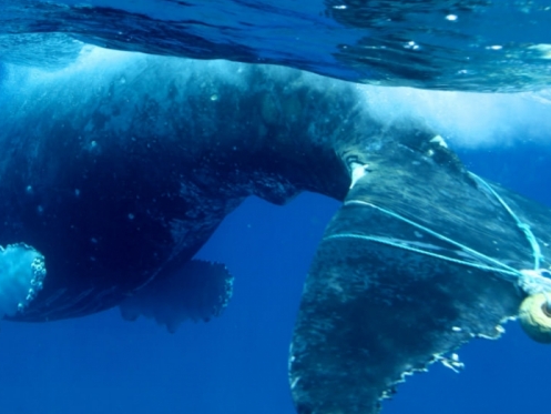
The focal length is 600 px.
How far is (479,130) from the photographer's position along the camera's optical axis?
24.1 meters

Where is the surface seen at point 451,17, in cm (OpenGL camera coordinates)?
(161, 173, -547)

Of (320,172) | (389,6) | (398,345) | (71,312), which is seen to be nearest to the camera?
(398,345)

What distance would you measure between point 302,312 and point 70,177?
15.5 ft

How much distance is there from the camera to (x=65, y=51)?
456 inches

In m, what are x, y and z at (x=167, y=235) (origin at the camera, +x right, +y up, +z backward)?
(-1.38, -0.37, -7.63)

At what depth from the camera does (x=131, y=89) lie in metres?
6.86

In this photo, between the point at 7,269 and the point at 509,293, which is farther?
the point at 7,269

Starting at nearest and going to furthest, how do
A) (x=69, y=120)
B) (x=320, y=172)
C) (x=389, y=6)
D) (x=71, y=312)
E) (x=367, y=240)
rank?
(x=367, y=240) < (x=389, y=6) < (x=320, y=172) < (x=69, y=120) < (x=71, y=312)

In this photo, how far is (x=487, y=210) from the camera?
475cm

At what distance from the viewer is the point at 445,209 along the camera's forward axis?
4.46 m

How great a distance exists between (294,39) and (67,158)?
3111 millimetres

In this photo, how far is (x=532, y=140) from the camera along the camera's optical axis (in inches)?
1180

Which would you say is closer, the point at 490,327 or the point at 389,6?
the point at 490,327

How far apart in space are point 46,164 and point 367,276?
17.5 feet

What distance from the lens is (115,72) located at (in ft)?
23.6

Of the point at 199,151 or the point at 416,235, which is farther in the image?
the point at 199,151

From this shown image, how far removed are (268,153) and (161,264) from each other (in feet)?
9.63

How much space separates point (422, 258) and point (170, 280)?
6.88m

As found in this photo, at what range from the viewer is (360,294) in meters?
3.45

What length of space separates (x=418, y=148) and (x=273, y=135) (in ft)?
4.77

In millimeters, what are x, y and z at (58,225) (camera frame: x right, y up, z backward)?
(-2794, -243, -7648)

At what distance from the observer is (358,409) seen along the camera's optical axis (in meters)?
2.89
